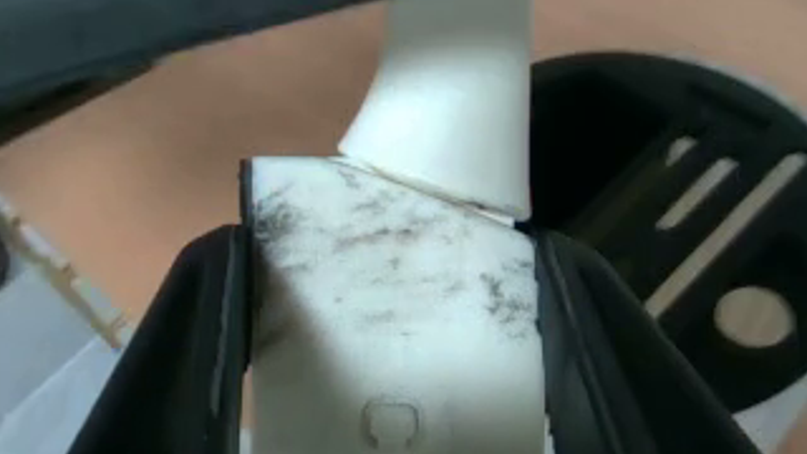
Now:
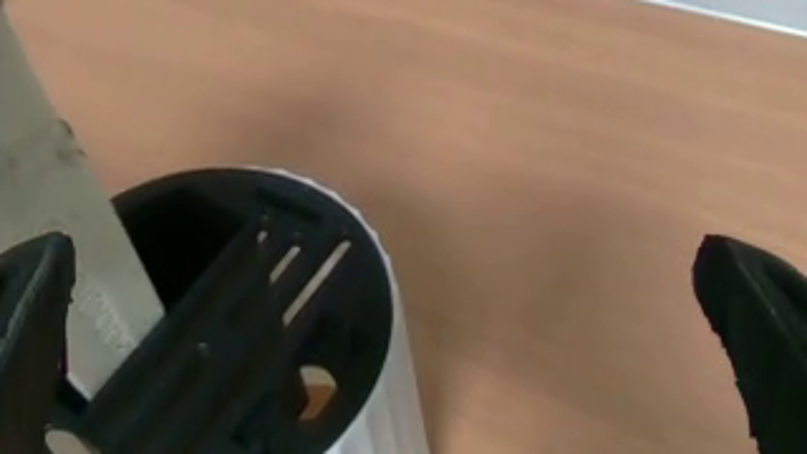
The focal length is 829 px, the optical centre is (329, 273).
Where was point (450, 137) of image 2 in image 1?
[787, 68]
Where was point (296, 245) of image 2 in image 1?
[728, 157]
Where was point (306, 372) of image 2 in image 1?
[746, 293]
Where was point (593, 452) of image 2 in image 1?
out of view
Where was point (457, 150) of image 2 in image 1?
[795, 83]
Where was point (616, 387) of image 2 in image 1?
out of view
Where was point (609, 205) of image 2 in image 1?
out of view
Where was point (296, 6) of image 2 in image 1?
out of view
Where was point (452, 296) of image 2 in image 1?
hidden
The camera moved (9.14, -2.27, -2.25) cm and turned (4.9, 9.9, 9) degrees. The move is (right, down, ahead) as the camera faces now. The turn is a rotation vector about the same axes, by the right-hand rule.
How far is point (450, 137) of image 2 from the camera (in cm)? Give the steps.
Match in image 1: (787, 68)
Lens distortion: small
Corrected for the turn = (787, 68) rotated by (-4.9, -9.9, -9) degrees = (581, 101)
Disparity in x = 581 − 450 = 131 px
Pixels from centre = 581 − 329 = 252 px
Depth = (focal length × move right − pixels from centre × move ahead) / disparity = (829 × 9.14 − 252 × (-2.25)) / 131 = (7577.06 − (-567)) / 131 = 8144.06 / 131 = 62.2 cm
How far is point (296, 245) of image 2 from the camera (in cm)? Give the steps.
Match in image 1: (728, 157)
Lens distortion: small
Corrected for the turn = (728, 157) rotated by (-4.9, -9.9, -9) degrees = (545, 188)
Disparity in x = 545 − 296 = 249 px
Pixels from centre = 545 − 329 = 216 px
Depth = (focal length × move right − pixels from centre × move ahead) / disparity = (829 × 9.14 − 216 × (-2.25)) / 249 = (7577.06 − (-486)) / 249 = 8063.06 / 249 = 32.4 cm
